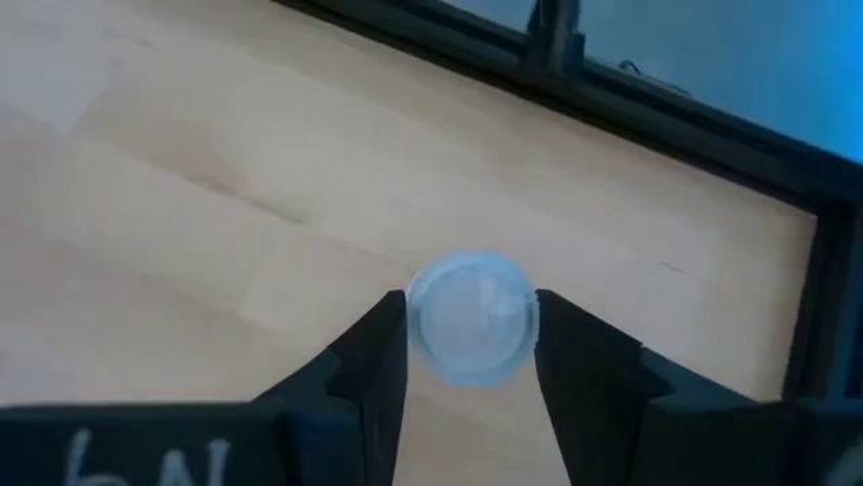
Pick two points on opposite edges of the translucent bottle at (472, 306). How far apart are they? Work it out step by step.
Physical span ≈ 3.1 cm
Edge pixels: (472, 253), (472, 385)
Apparent span = 385 - 253 = 132 px
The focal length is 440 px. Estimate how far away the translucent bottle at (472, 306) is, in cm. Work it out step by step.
Depth = focal length * physical span / apparent span = 440 * 3.1 / 132 = 10.3 cm
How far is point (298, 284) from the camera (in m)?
0.193
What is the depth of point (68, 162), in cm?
19.9
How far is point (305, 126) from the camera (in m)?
0.209
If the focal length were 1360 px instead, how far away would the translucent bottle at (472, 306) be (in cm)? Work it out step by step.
Depth = focal length * physical span / apparent span = 1360 * 3.1 / 132 = 31.9 cm
